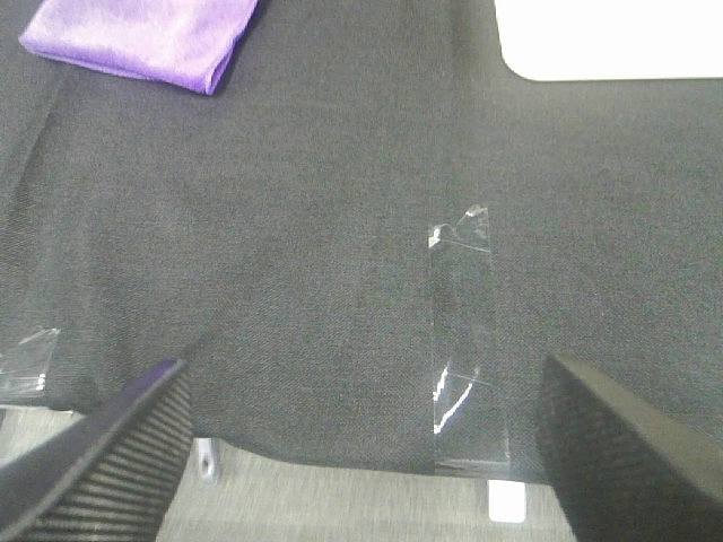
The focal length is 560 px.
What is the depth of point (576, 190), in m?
0.43
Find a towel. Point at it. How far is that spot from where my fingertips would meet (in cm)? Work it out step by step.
Where the fingertips would meet: pixel (362, 398), depth ≈ 12.0 cm
Towel: pixel (147, 37), depth ≈ 50.6 cm
Ahead = object depth − fingertip depth = 50.6 − 12.0 = 38.6 cm
Right of the fingertips ≈ -19.0 cm
Down from the fingertips ≈ -22.1 cm
Straight-line distance = √(ahead² + right² + down²) = √(38.6² + (-19.0)² + (-22.1)²) = 48.4 cm
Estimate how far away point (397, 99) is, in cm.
47.3
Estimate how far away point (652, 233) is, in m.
0.41
